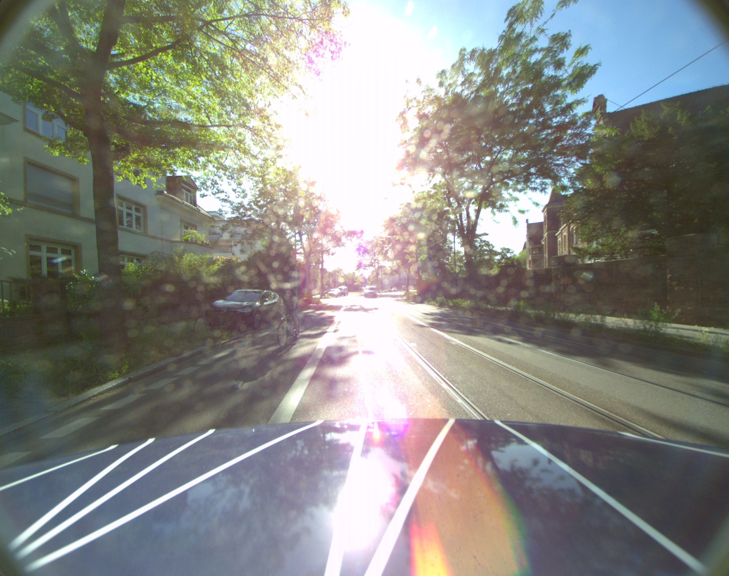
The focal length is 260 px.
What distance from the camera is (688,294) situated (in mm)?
7877

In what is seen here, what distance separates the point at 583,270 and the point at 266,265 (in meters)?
25.3

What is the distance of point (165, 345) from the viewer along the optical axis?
6587 mm

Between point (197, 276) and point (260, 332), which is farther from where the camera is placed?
point (197, 276)

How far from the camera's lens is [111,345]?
5231 mm

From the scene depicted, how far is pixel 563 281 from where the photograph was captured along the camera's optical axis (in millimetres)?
12535

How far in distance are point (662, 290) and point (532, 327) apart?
160 inches

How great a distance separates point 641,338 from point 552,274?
7875 mm

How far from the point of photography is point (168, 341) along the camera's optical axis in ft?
23.0

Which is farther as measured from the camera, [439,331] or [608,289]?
[608,289]

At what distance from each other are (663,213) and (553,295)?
731 centimetres

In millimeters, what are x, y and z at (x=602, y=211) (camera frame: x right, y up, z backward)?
(12175, 4057, -13191)

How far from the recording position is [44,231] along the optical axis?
11.0m

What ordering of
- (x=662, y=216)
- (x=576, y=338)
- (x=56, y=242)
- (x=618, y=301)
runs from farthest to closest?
(x=662, y=216)
(x=56, y=242)
(x=618, y=301)
(x=576, y=338)

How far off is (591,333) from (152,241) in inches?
919

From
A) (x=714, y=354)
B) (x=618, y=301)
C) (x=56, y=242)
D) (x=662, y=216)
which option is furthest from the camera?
(x=662, y=216)

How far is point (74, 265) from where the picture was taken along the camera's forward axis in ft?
40.4

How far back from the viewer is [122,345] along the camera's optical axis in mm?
5443

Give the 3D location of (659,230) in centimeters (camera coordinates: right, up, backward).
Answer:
(1504, 310, -1312)

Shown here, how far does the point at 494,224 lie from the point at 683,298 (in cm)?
1202

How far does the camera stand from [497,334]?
29.4 feet

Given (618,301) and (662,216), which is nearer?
(618,301)

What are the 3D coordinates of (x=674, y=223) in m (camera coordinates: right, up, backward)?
(15.52, 3.39, -12.88)
